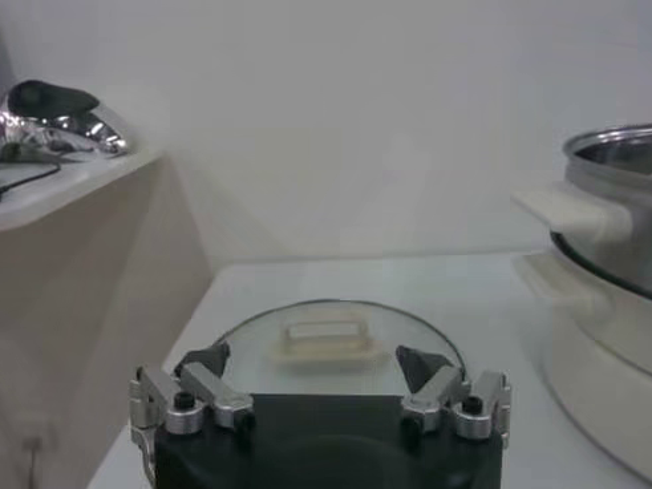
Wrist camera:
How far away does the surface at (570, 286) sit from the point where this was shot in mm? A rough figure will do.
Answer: 330 millimeters from the camera.
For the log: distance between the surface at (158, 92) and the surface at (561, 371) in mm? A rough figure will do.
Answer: Around 622 millimeters, point to point.
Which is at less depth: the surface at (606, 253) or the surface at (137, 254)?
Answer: Closer: the surface at (606, 253)
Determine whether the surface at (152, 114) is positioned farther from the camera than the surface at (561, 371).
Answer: yes
